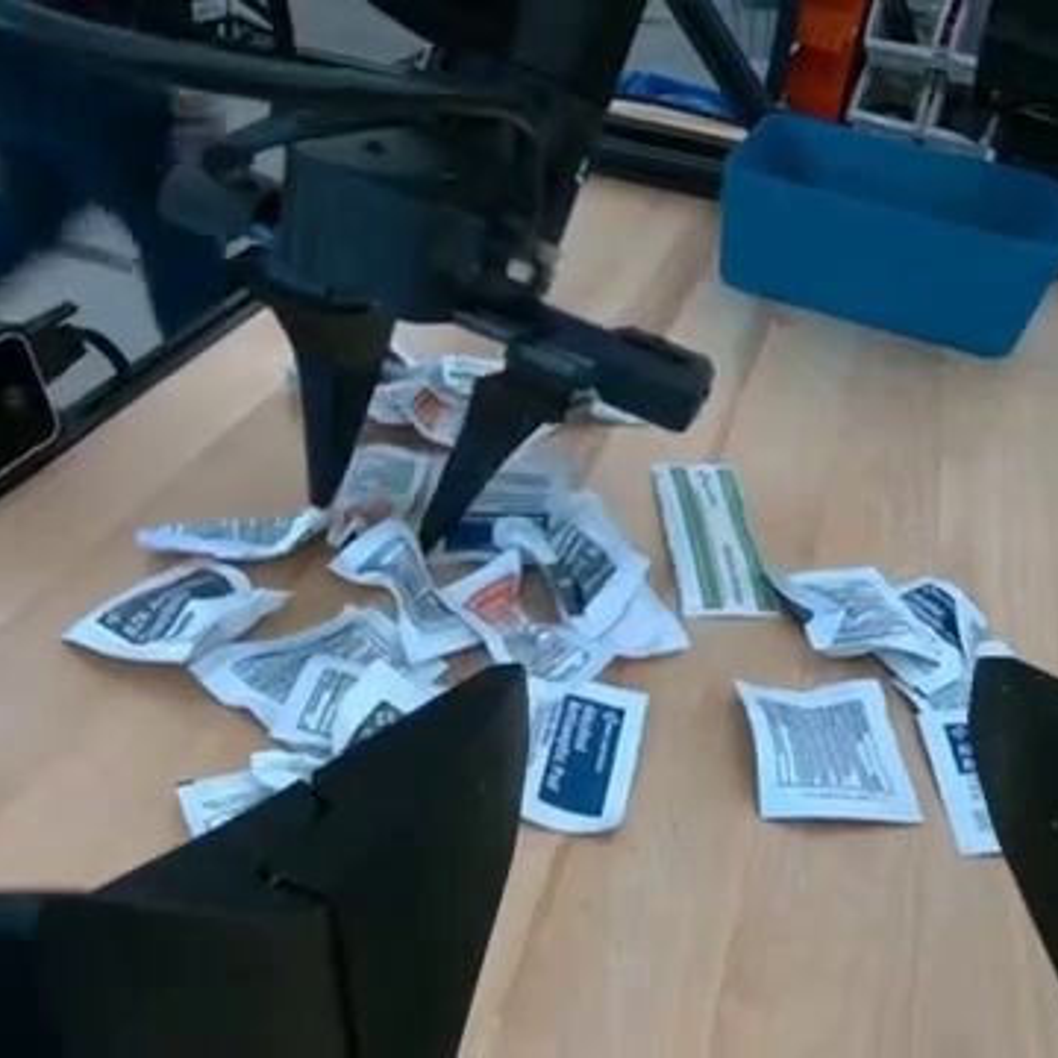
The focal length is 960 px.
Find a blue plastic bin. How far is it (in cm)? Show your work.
Position in the image: (900, 236)
Edges: (723, 193), (1057, 277)
Span in the image = √((1057 − 723)² + (277 − 193)²) = 344 px
Real span ≈ 17.5 cm
Depth = focal length × real span ÷ span in the image = 960 × 17.5 ÷ 344 = 48.8 cm
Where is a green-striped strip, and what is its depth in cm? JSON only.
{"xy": [680, 474], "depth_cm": 38.8}
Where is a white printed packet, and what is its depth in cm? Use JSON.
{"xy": [586, 721], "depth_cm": 28.5}
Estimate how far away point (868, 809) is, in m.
0.274
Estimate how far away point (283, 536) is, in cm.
32.4
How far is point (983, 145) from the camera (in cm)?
60.6
